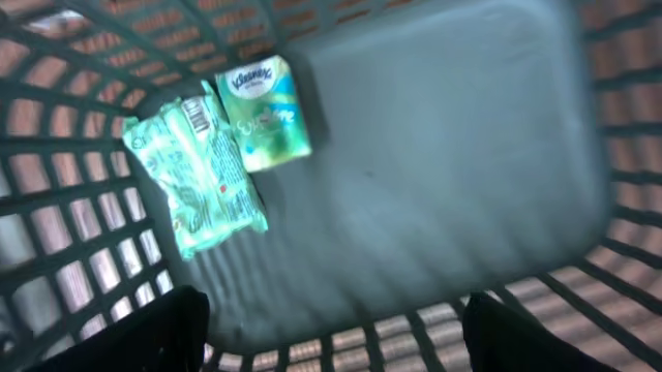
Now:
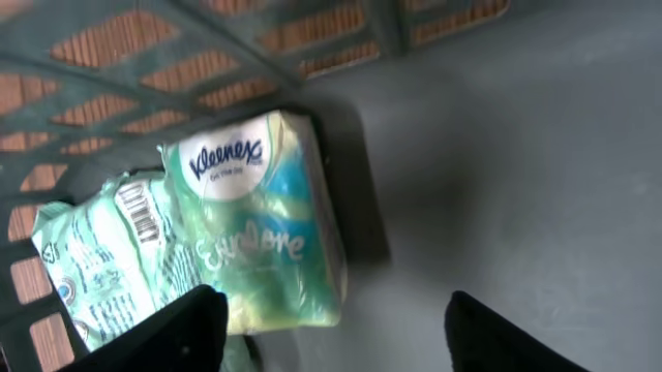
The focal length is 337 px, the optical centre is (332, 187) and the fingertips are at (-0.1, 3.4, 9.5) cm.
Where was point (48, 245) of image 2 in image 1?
[136, 138]
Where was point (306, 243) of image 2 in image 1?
[295, 113]
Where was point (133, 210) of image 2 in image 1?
[192, 114]
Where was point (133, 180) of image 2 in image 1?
[190, 98]
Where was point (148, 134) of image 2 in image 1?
[200, 72]
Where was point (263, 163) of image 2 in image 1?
[272, 78]
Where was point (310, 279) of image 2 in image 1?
[297, 131]
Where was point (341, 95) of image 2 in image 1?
[301, 52]
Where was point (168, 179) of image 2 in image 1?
[215, 94]
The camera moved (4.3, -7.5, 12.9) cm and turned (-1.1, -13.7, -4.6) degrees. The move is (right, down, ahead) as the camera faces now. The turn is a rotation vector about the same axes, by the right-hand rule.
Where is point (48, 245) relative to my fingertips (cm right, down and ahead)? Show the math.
In image 1: (136, 138)
Lens distortion: small
With the camera's turn undone = (136, 138) rotated by (1.1, 13.7, 4.6) degrees = (236, 125)
Disparity in x = 236 - 48 = 188 px
Pixels from centre = 236 - 332 = -96 px
Depth = (focal length * move right - pixels from centre * move ahead) / disparity = (337 * 4.3 - (-96) * 12.9) / 188 = (1449.1 - (-1238.4)) / 188 = 2687.5 / 188 = 14.3 cm
Right of the camera ≈ -12.2 cm
Down from the camera ≈ 2.5 cm
Offset = (right, down, depth) - fingertips = (-12.2, 2.5, 14.3) - (-0.1, 3.4, 9.5) = (-12.1, -0.9, 4.8) cm
Between the fingers? no
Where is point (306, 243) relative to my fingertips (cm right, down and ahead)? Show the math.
In image 1: (295, 113)
Lens distortion: small
With the camera's turn undone = (295, 113) rotated by (1.1, 13.7, 4.6) degrees = (382, 106)
Disparity in y = 106 - 243 = -137 px
Pixels from centre = 106 - 187 = -81 px
Depth = (focal length * move down - pixels from centre * move ahead) / disparity = (337 * (-7.5) - (-81) * 12.9) / (-137) = (-2527.5 - (-1044.9)) / (-137) = -1482.6 / (-137) = 10.8 cm
Right of the camera = (x - centre x) * depth / focal length = (306 - 332) * 10.8 / 337 = -0.8 cm
Down from the camera = (y - centre y) * depth / focal length = (243 - 187) * 10.8 / 337 = 1.8 cm
Offset = (right, down, depth) - fingertips = (-0.8, 1.8, 10.8) - (-0.1, 3.4, 9.5) = (-0.7, -1.6, 1.3) cm
Between the fingers? no
